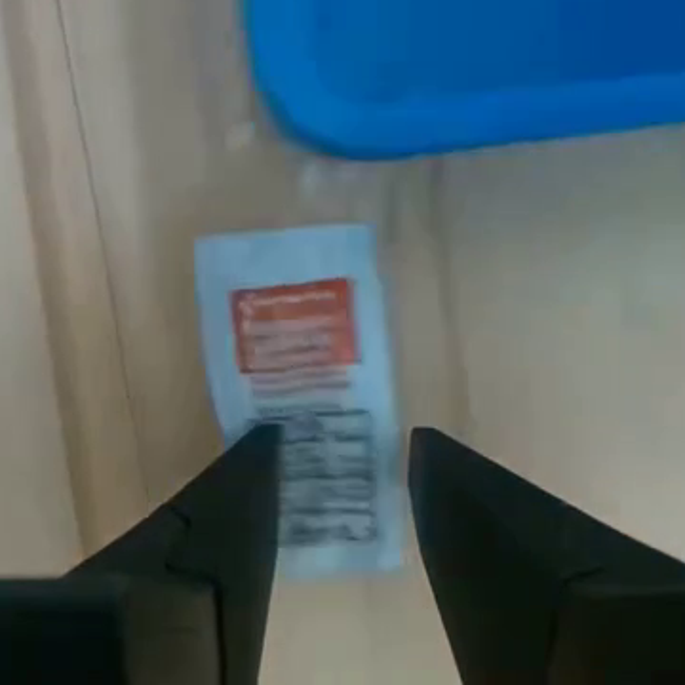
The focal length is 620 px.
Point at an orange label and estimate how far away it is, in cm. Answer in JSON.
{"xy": [295, 333], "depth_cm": 10.8}
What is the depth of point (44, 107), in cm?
9.9
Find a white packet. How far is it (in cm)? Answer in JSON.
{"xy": [288, 282], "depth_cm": 10.7}
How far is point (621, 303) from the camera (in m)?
0.121
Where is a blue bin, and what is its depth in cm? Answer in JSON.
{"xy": [392, 77], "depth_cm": 10.6}
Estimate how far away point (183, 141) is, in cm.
10.4
